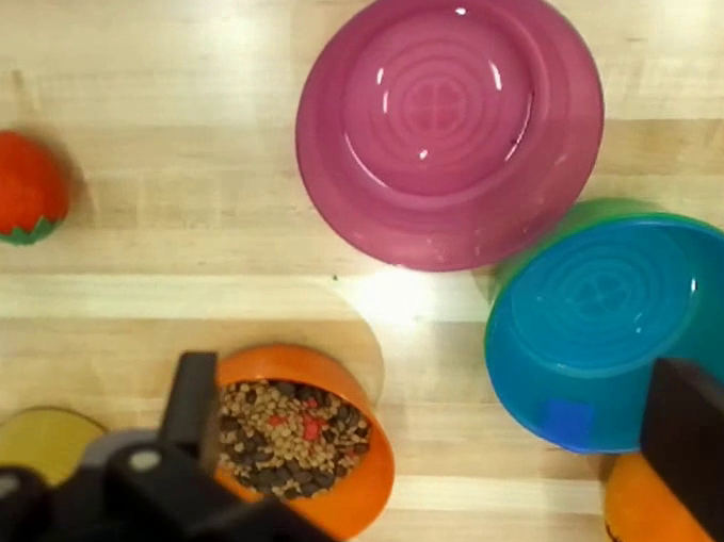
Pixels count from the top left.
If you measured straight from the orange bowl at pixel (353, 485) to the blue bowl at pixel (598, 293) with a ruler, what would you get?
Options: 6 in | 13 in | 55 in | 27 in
6 in
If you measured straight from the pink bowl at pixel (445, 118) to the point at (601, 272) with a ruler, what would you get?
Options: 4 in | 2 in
4 in
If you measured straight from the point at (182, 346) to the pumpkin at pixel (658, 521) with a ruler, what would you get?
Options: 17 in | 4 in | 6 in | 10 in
10 in
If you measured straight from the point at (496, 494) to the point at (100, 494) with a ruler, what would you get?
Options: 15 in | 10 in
15 in
